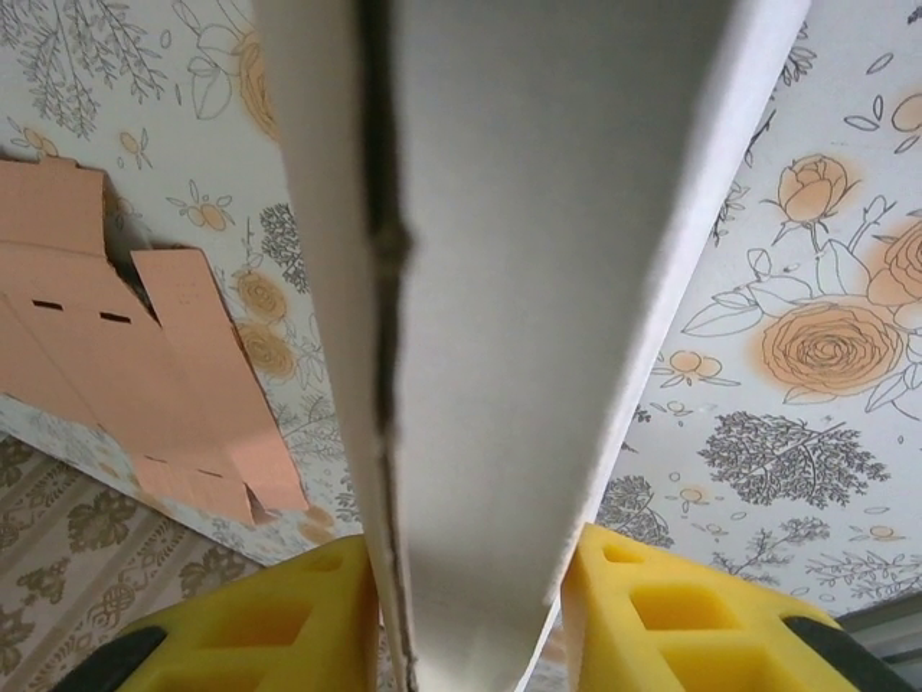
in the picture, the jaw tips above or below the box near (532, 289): Below.
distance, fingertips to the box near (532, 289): 6cm.
